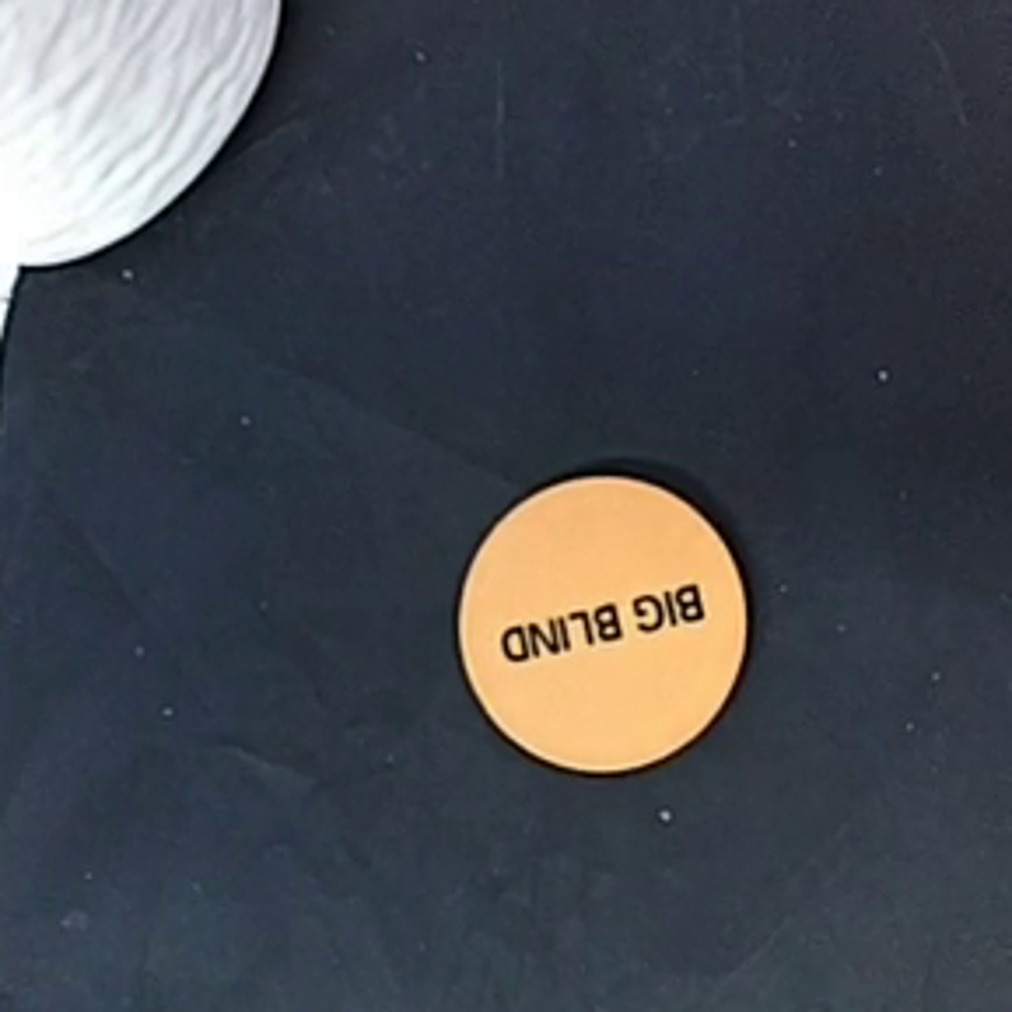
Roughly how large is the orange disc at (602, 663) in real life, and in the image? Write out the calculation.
Physical size ≈ 4.9 cm
Endpoints: (602, 477), (602, 772)
Size in the image = 772 - 477 = 295 px
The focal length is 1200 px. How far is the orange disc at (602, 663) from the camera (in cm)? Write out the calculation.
Depth = focal length · physical size / size in the image = 1200 · 4.9 / 295 = 19.9 cm
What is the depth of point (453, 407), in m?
0.210
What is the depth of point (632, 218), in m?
0.203
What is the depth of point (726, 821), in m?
0.191
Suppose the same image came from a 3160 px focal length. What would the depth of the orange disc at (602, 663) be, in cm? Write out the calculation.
Depth = focal length · physical size / size in the image = 3160 · 4.9 / 295 = 52.5 cm
